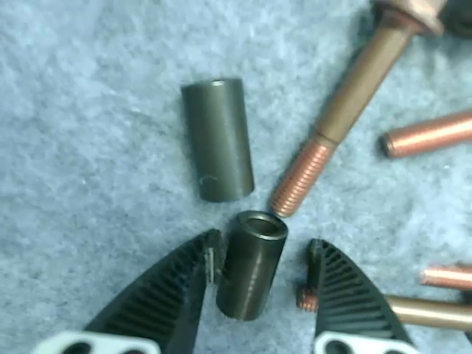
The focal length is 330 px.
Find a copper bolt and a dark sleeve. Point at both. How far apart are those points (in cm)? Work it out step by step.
Copper bolt: at (355, 102), depth ~ 9.4 cm
Dark sleeve: at (251, 266), depth ~ 10.7 cm
Offset across the image ~ 5.8 cm
Depth offset = 10.7 - 9.4 = 1.3 cm
Total distance = sqrt(offset across the image**2 + depth offset**2) = sqrt(5.8**2 + 1.3**2) = 5.9 cm
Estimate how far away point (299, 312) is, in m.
0.131
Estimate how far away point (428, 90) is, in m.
0.101
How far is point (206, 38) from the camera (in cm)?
9.7
